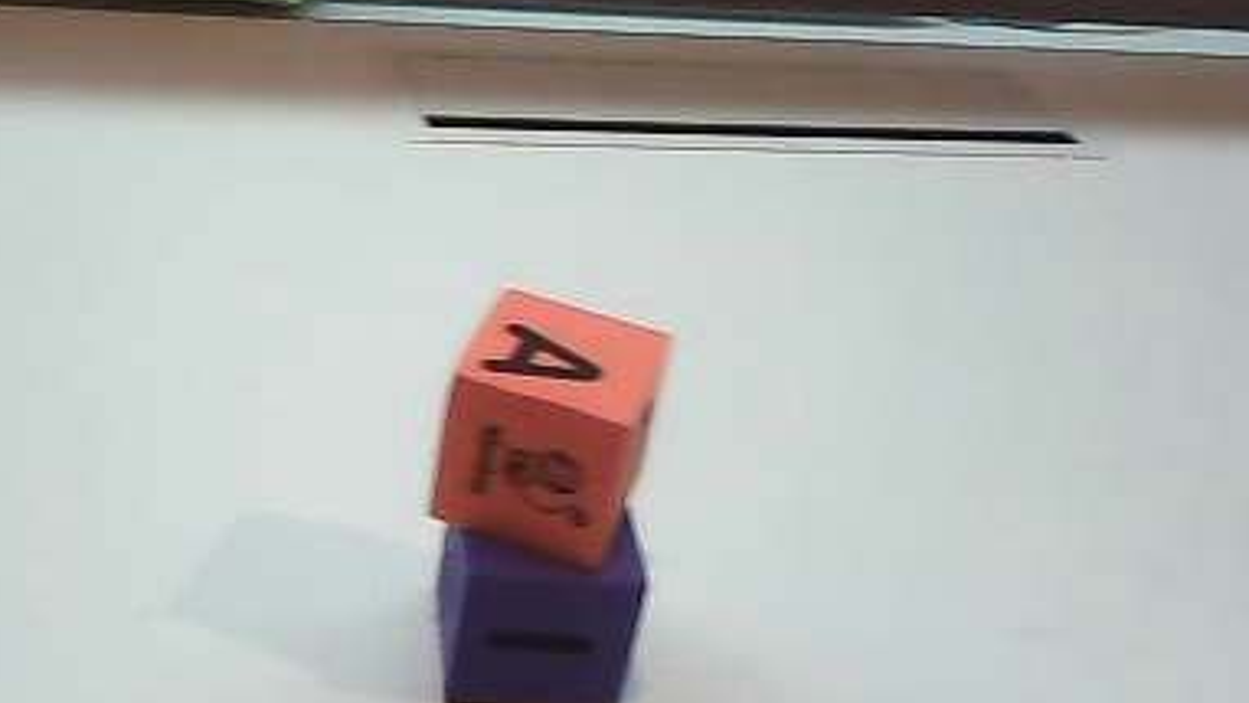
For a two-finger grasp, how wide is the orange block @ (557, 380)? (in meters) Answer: The orange block @ (557, 380) measures 0.052 m across.
